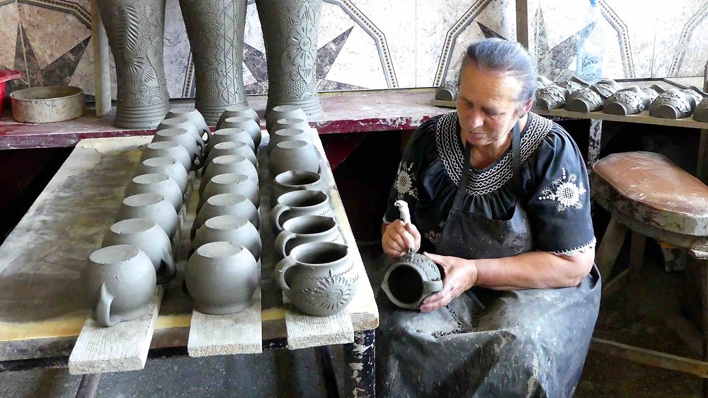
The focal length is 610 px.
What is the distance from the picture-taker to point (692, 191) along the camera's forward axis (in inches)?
86.8

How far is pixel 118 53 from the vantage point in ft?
8.81

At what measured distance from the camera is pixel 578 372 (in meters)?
1.73

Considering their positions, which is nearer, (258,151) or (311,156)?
(311,156)

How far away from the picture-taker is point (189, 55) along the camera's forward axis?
3234 mm

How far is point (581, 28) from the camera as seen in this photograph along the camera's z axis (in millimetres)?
3387

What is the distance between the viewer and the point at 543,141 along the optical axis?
67.0 inches

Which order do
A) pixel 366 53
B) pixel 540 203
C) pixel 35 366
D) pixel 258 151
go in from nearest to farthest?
pixel 35 366 < pixel 540 203 < pixel 258 151 < pixel 366 53

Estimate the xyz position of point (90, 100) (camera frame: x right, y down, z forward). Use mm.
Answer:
(-1410, -524, 3273)

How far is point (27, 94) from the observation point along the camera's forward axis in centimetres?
302

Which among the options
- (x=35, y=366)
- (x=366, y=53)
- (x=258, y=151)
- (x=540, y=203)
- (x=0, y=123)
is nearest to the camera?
(x=35, y=366)

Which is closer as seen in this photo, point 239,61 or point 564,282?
point 564,282

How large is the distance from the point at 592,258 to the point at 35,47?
2.85 m

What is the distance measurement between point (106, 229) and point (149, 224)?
387mm

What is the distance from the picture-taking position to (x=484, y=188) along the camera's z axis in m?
1.78

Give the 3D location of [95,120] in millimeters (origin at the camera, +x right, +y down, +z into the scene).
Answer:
(-1238, -374, 2930)

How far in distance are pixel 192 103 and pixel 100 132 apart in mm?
600

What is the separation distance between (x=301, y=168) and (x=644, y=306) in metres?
1.88

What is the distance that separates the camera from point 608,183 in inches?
91.5

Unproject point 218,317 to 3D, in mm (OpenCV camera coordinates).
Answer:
(-272, 238, 1229)

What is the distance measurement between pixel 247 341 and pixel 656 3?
331cm

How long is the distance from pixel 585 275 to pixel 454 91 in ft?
4.99

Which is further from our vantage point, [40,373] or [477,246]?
[40,373]
